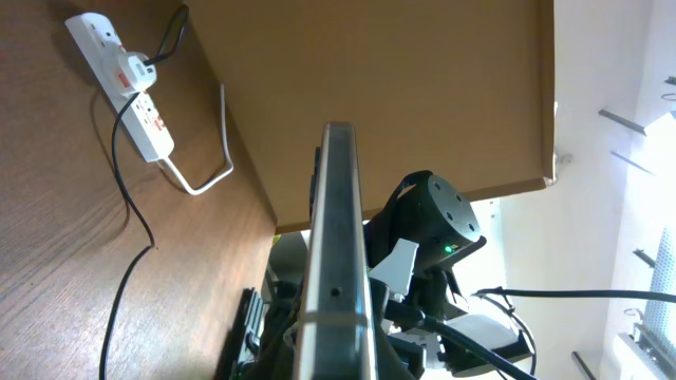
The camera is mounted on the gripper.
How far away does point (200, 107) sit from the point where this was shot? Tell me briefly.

Measured from the camera, point (200, 107) is 74.3 cm away.

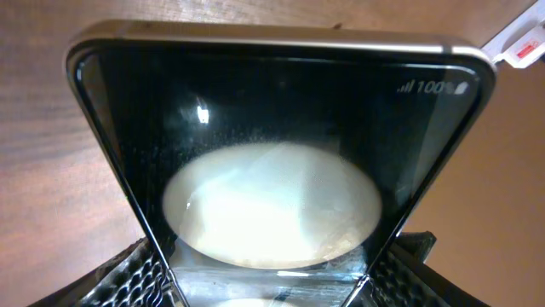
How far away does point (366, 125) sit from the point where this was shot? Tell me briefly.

Measured from the camera, point (366, 125) is 6.3 cm away.

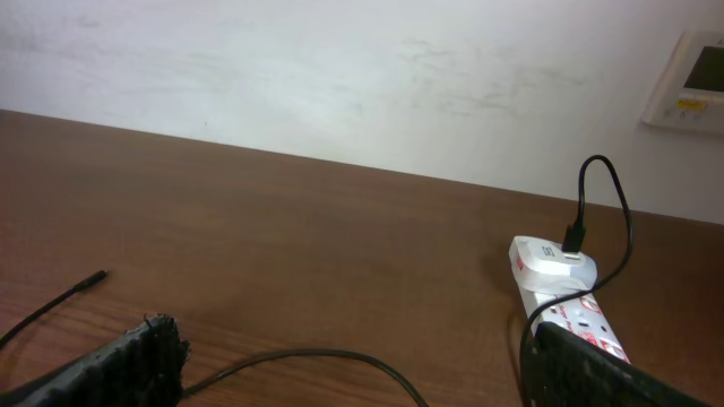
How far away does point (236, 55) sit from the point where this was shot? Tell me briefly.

Measured from the camera, point (236, 55) is 58.9 cm away.

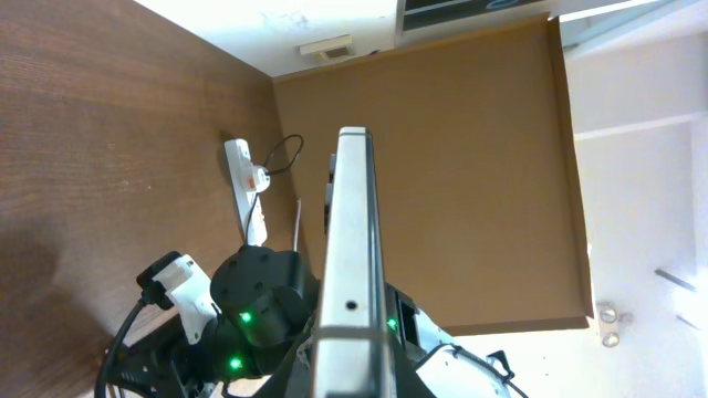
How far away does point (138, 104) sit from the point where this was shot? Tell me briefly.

Measured from the camera, point (138, 104) is 46.2 cm away.

